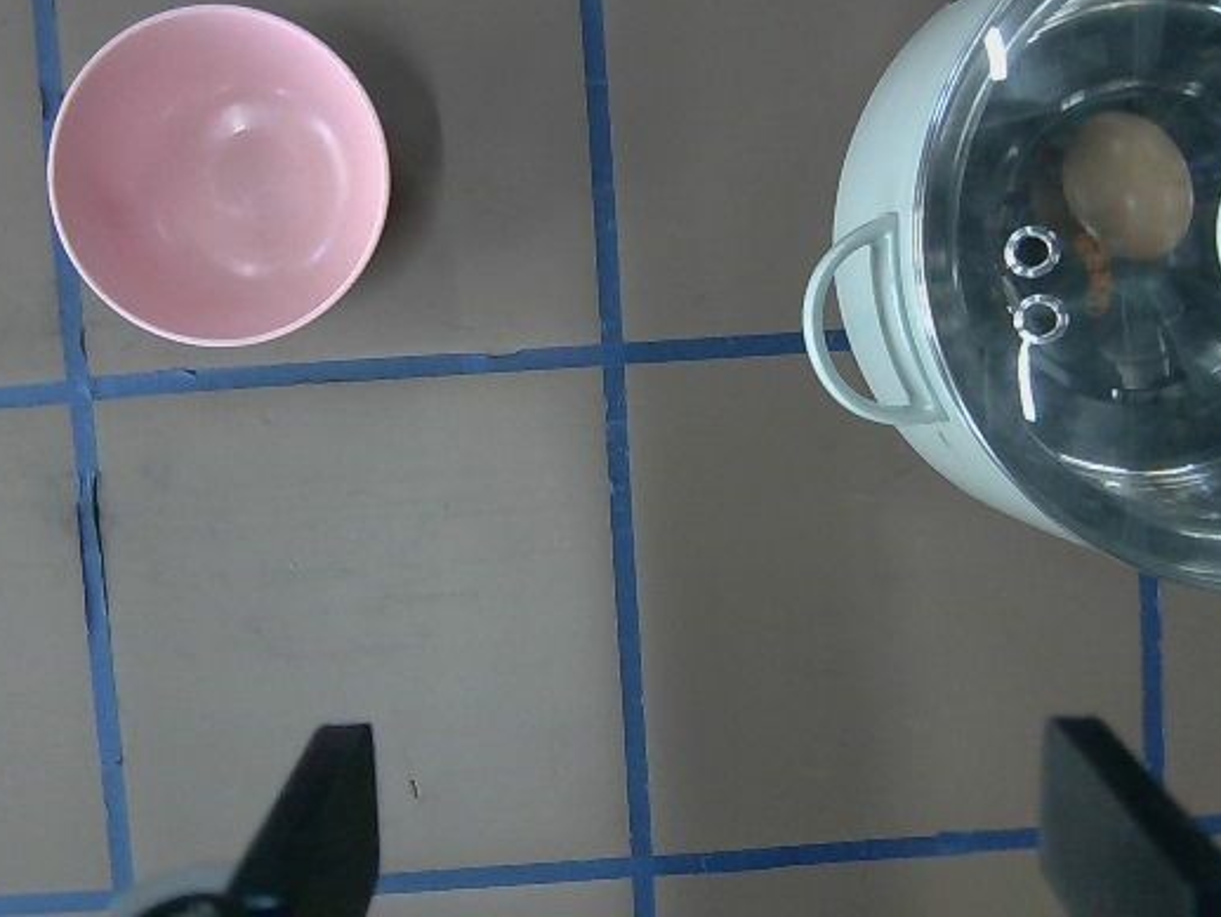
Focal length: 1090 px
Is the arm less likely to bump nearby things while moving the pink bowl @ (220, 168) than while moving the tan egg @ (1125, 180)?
no
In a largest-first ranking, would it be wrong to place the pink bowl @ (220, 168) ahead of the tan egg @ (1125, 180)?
no
